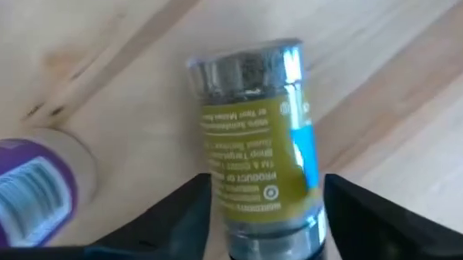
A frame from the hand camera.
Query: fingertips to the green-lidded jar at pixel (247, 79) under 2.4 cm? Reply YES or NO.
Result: NO
